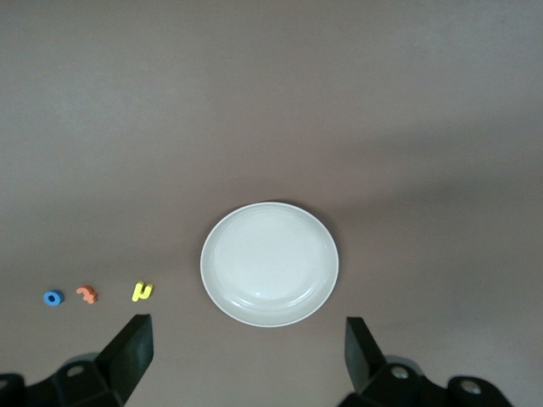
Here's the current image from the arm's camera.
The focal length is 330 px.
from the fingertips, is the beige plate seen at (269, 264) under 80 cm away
Yes

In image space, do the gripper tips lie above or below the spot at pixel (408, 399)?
Above

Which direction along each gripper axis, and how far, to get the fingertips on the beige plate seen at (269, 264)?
0.7 cm right, 6.8 cm down, 32.4 cm forward

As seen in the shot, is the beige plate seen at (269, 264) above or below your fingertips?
Above

